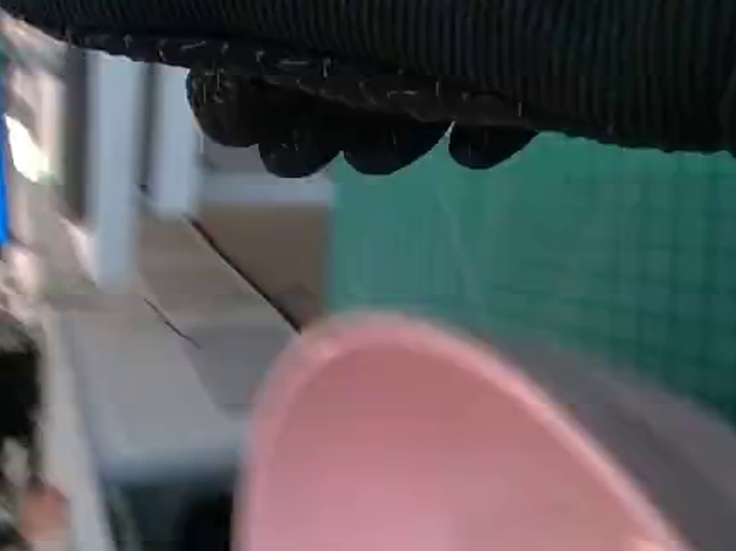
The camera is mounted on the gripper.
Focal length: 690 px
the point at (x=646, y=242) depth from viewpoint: 21.2 cm
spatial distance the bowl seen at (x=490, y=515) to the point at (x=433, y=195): 14.1 cm
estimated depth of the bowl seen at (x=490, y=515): 20.6 cm
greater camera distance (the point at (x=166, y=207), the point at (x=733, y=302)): the point at (x=166, y=207)
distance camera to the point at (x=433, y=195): 30.2 cm
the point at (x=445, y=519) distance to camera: 21.6 cm
